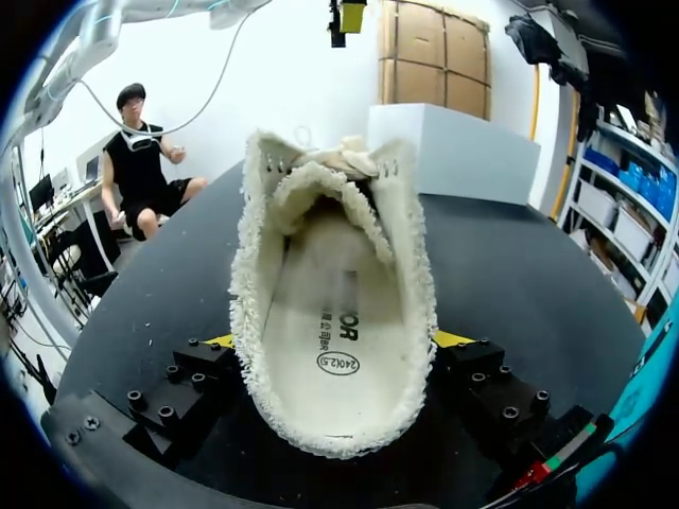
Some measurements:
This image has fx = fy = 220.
The camera sees the shoe seen at (334, 319) at a depth of 10.3 cm.
The distance from the camera to the printed insole seen at (336, 344) is 9.1 cm.
Of the spot at pixel (365, 302) and the spot at pixel (503, 310), the more distant from the viewpoint is the spot at pixel (503, 310).
The distance separating the printed insole seen at (336, 344) and the spot at pixel (392, 105) is roughly 44.9 cm.
